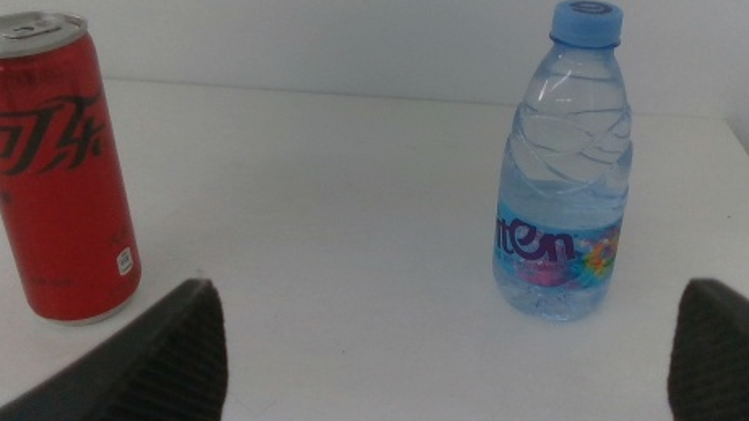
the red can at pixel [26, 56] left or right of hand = Left.
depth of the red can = 30 cm.
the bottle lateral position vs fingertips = 7 cm right.
